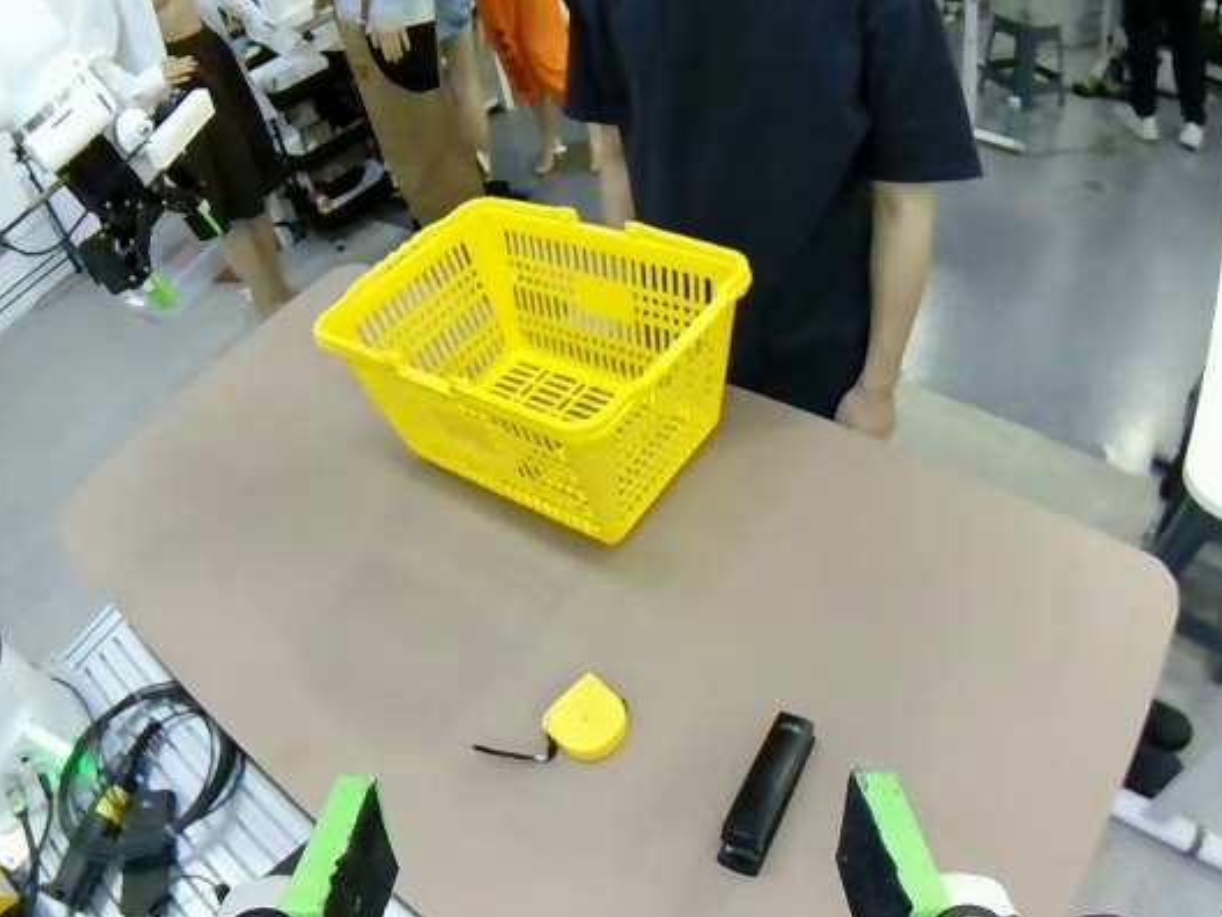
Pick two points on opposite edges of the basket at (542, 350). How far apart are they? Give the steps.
Physical size ≈ 27.7 cm
Edges: (467, 478), (587, 225)
Size in the image = sqrt((587 - 467)^2 + (478 - 225)^2) = 280 px
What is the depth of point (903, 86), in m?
0.73
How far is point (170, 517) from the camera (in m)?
0.91
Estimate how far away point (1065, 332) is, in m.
2.21
